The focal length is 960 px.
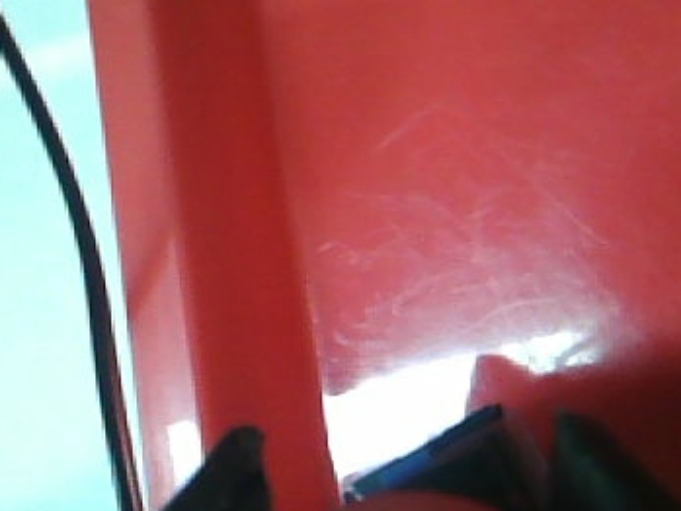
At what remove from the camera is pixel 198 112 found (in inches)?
7.34

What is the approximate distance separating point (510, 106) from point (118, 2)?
7.7 cm

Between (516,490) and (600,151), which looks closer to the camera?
(516,490)

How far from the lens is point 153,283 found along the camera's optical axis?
0.177m

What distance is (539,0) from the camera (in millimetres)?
185

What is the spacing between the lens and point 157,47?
18.2 centimetres

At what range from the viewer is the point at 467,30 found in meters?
0.189

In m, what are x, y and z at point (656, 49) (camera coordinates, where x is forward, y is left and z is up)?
(0.177, -0.059, 0.039)

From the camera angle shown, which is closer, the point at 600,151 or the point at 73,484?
the point at 600,151

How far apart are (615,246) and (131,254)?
9.0 centimetres

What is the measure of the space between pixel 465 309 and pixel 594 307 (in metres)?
0.025

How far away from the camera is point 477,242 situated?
18.6 cm

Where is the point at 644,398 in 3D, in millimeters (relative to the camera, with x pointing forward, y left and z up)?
(174, -56, -26)

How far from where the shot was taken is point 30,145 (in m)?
0.226

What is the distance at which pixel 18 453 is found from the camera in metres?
0.221

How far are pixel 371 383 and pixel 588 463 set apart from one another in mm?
95

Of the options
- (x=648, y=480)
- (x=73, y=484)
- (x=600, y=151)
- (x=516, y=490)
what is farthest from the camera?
(x=73, y=484)

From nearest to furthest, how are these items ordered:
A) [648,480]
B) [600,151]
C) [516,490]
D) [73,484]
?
[648,480], [516,490], [600,151], [73,484]

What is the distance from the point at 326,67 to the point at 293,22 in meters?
0.012

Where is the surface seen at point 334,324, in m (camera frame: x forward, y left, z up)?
(0.194, 0.001, -0.014)

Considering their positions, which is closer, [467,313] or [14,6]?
[467,313]

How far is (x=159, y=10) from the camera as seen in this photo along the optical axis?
0.604ft

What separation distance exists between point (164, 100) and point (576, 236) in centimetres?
8.1
